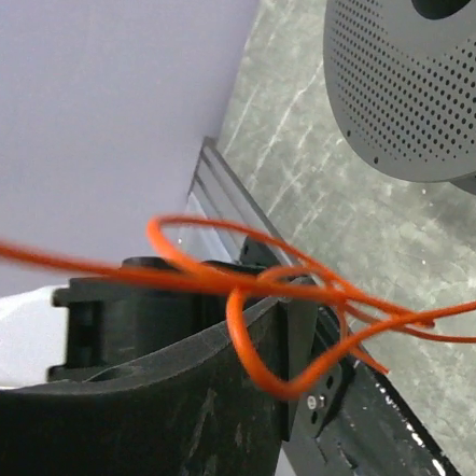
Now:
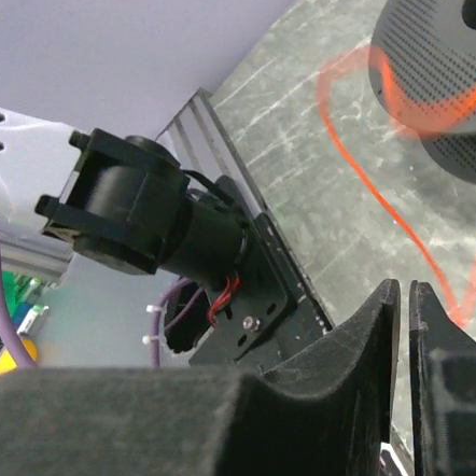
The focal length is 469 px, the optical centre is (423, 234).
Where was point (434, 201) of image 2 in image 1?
[459, 230]
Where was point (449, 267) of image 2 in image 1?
out of view
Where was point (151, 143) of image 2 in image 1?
[147, 261]
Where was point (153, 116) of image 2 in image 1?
[174, 182]
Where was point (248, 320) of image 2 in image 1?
[311, 399]
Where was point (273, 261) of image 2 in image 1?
[318, 324]
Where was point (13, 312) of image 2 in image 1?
hidden
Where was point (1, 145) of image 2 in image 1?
out of view
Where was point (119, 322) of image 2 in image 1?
hidden
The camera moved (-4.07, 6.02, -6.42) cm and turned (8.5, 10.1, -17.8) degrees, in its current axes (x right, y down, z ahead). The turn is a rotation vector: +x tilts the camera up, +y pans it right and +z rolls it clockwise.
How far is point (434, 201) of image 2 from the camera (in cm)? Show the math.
Match in image 1: (459, 230)
Lens distortion: small
Without the rotation = (459, 230) rotated by (-8.5, -10.1, 17.8) degrees = (366, 298)
Shift in y = 298 - 201 = 97 px
Pixels from centre = 298 - 234 = 64 px
Depth = (focal length · move down - pixels from centre · move ahead) / shift = (469 · 6.02 - 64 · (-6.42)) / 97 = (2823.38 - (-410.88)) / 97 = 3234.26 / 97 = 33.3 cm
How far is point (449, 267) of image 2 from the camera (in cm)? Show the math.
Match in image 1: out of view, so can't triangulate
Depth by eye ≈ 30.6 cm
